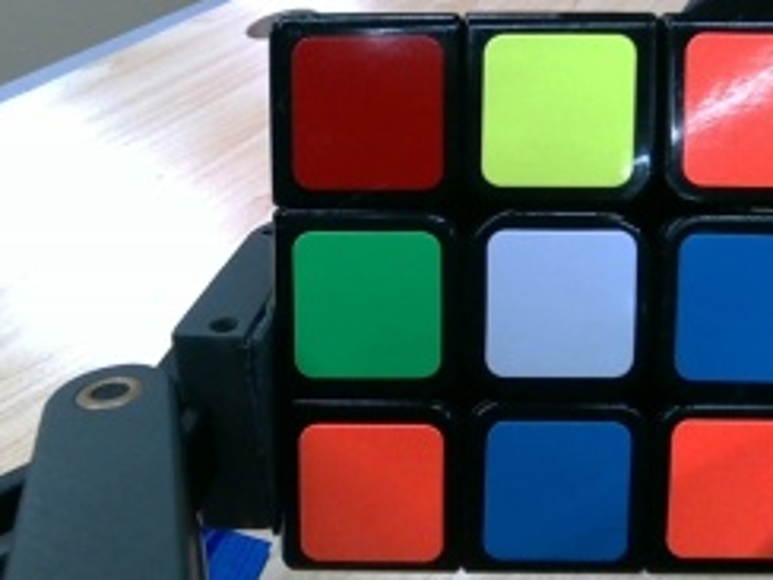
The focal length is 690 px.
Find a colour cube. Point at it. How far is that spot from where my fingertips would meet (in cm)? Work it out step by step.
Where the fingertips would meet: at (517, 289), depth ≈ 11.2 cm
Colour cube: at (562, 175), depth ≈ 7.3 cm
Forward = object depth − fingertip depth = 7.3 − 11.2 = -3.9 cm
Right of the fingertips ≈ 0.1 cm
Down from the fingertips ≈ -1.4 cm
Total distance = √(forward² + right² + down²) = √((-3.9)² + 0.1² + (-1.4)²) = 4.1 cm
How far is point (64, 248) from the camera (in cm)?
28.1
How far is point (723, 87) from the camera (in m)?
0.071
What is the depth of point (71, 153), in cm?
35.0
